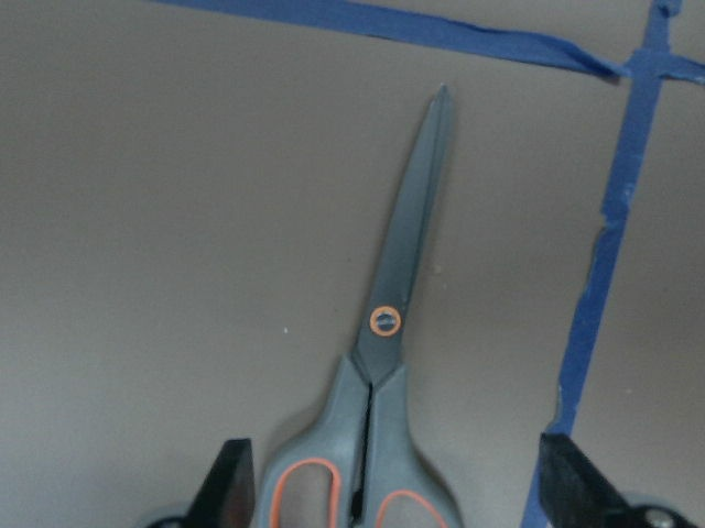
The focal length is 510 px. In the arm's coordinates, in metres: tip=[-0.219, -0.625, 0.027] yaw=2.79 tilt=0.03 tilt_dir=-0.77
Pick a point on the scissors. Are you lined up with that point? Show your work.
Scissors: pixel (358, 439)
Spot straight below the gripper: (390, 422)
Error right in the picture ≈ -0.012 m
Error up in the picture ≈ -0.006 m
Picture right, in the arm's axes = (cos(yaw), sin(yaw)) = (cos(2.79), sin(2.79)) = (-0.939, 0.344)
Picture up, in the arm's axes = (-sin(yaw), cos(yaw)) = (-0.344, -0.939)
Move = error right × picture right + error up × picture up = -0.012 × (-0.939, 0.344) + (-0.006) × (-0.344, -0.939) = (0.013, 0.002) m
Goal = tip + move = (-0.219, -0.625) + (0.013, 0.002) = (-0.206, -0.623) m
Length of the move = √(0.013² + 0.002²) = 0.013 m
Lined up (within 0.02 m)? 0.013 < 0.02, so yes
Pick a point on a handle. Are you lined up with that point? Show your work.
Handle: pixel (332, 444)
Spot straight below the gripper: (390, 422)
Error right in the picture ≈ -0.021 m
Error up in the picture ≈ -0.008 m
Picture right, in the arm's axes = (cos(yaw), sin(yaw)) = (cos(2.79), sin(2.79)) = (-0.939, 0.344)
Picture up, in the arm's axes = (-sin(yaw), cos(yaw)) = (-0.344, -0.939)
Move = error right × picture right + error up × picture up = -0.021 × (-0.939, 0.344) + (-0.008) × (-0.344, -0.939) = (0.022, 0.000) m
Goal = tip + move = (-0.219, -0.625) + (0.022, 0.000) = (-0.197, -0.625) m
Length of the move = √(0.022² + 0.000²) = 0.022 m
Lined up (within 0.02 m)? 0.022 ≥ 0.02, so no
